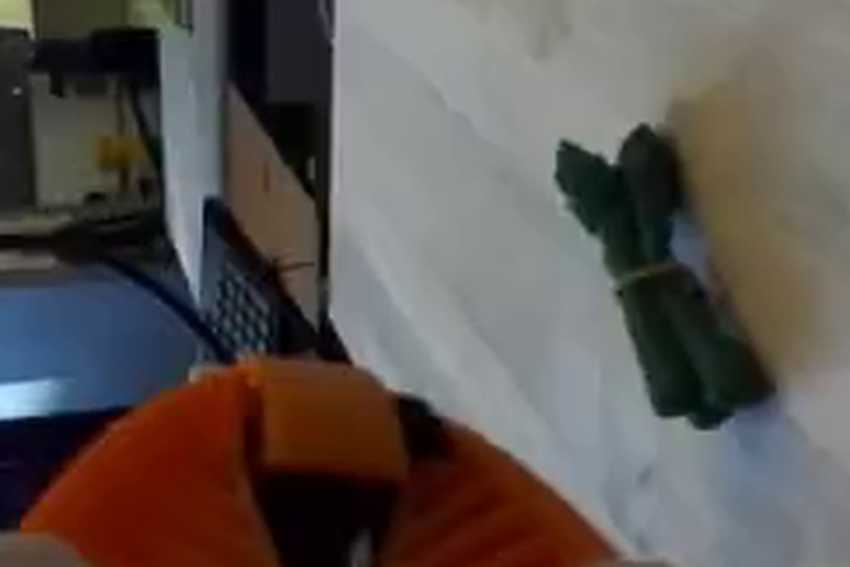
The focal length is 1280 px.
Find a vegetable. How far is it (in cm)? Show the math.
Pixel: (669, 288)
Endpoints: (612, 155), (719, 421)
Size in the image = √((719 − 612)² + (421 − 155)²) = 287 px
Actual size ≈ 8.7 cm
Distance from the camera = focal length × actual size ÷ size in the image = 1280 × 8.7 ÷ 287 = 38.8 cm
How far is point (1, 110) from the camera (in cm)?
458.7
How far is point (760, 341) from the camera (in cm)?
34.5
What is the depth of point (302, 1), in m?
1.09
